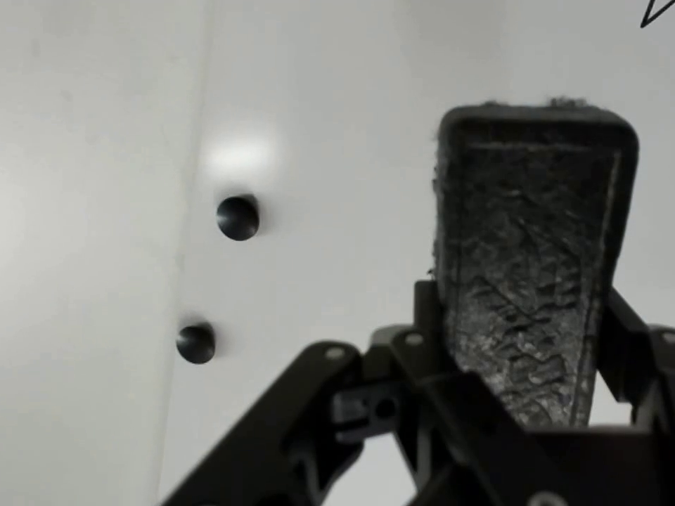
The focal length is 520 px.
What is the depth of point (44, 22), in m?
0.350
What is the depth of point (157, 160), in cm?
35.7
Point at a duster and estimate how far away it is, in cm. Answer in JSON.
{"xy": [530, 239], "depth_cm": 13.2}
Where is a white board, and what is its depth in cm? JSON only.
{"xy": [342, 211], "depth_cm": 34.3}
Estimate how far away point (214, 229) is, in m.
0.361
